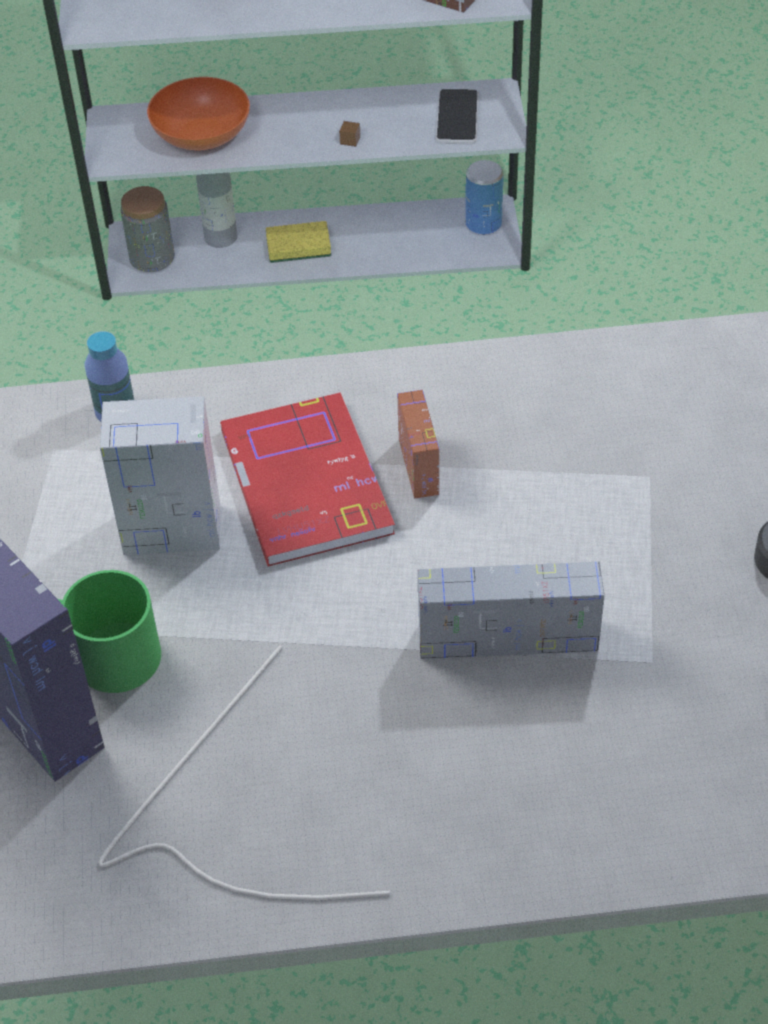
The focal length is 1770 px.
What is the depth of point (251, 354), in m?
3.010
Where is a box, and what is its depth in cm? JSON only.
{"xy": [510, 610], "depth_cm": 165.3}
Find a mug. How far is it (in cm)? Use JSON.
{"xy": [112, 616], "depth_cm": 173.3}
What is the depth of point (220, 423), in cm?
189.8
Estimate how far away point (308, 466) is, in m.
1.852
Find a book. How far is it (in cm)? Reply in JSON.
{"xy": [306, 479], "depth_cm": 184.0}
